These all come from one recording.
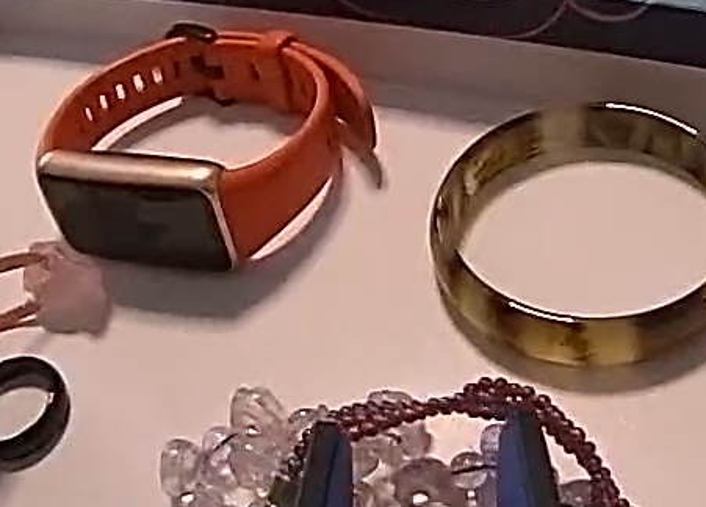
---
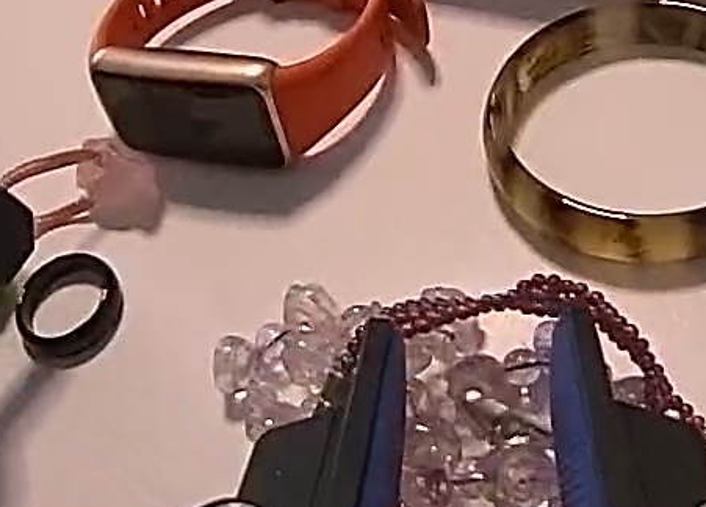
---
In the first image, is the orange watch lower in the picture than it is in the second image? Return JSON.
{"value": "yes"}
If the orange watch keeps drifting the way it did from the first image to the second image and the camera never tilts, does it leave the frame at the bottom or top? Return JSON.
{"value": "top"}
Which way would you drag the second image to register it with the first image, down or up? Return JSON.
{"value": "down"}
